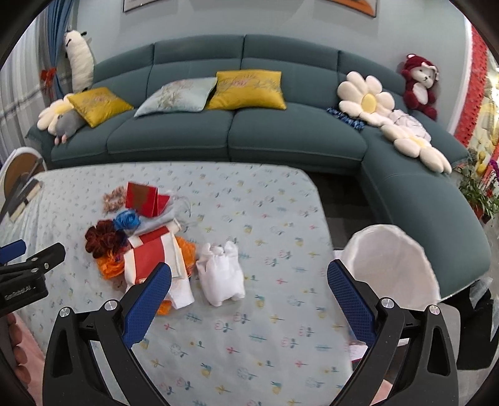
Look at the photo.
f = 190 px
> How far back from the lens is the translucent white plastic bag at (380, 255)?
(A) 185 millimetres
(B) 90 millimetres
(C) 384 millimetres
C
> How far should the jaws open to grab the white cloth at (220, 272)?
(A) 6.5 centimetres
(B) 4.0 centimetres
A
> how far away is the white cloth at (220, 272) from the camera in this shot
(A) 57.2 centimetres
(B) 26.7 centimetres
B
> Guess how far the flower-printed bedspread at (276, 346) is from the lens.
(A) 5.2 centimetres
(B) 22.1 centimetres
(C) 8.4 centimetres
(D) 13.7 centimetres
B
